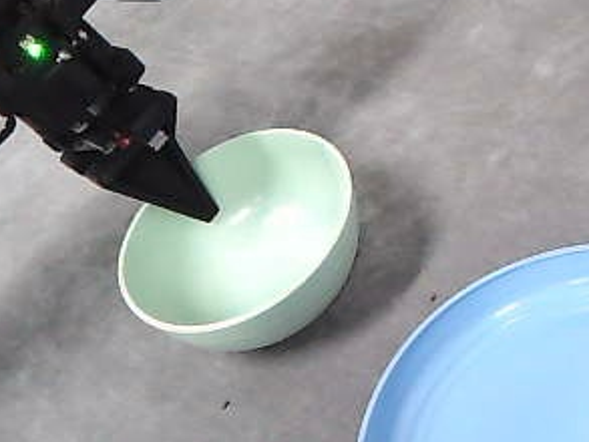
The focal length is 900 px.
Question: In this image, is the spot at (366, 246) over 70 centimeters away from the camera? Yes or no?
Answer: No.

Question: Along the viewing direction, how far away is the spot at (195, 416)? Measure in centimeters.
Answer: It's 47.4 centimeters away.

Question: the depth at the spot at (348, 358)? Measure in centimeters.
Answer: I'd estimate 45.4 centimeters.

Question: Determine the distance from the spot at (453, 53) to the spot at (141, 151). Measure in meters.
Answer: I get 0.214 meters.

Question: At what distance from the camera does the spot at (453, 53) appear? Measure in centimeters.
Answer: That's 57.6 centimeters.

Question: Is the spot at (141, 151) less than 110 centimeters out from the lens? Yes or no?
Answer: Yes.

